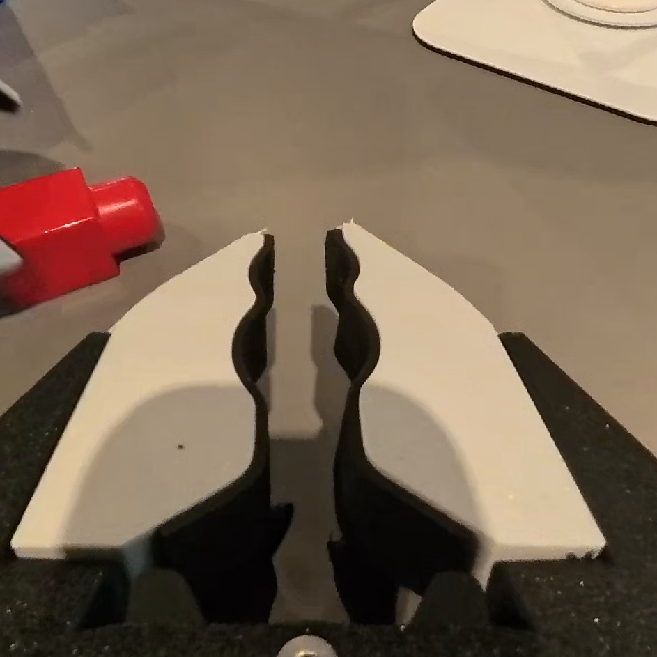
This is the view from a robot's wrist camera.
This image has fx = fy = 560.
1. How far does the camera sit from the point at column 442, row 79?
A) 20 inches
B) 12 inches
B) 12 inches
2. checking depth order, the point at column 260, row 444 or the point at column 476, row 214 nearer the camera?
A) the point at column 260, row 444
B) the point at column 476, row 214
A) the point at column 260, row 444
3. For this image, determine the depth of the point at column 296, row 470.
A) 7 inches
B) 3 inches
A) 7 inches
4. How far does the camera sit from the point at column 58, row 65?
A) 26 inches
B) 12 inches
B) 12 inches
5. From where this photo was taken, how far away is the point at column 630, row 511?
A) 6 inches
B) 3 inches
B) 3 inches
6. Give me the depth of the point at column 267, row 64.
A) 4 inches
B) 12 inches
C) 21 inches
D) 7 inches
B) 12 inches
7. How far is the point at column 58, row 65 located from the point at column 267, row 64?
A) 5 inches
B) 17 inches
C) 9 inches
A) 5 inches
